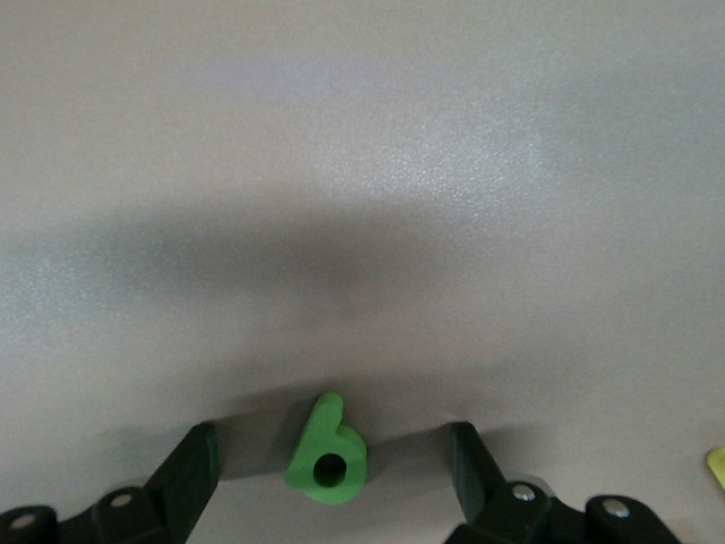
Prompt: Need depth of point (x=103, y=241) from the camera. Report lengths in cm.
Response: 13.6cm

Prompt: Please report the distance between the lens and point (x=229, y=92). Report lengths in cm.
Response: 13.1cm

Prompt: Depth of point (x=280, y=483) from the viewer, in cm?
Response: 14.6cm

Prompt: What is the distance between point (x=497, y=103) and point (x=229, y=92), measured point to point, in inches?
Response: 3.2in

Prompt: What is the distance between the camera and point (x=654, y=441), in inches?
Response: 5.7in

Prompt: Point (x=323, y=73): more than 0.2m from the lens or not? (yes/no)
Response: no

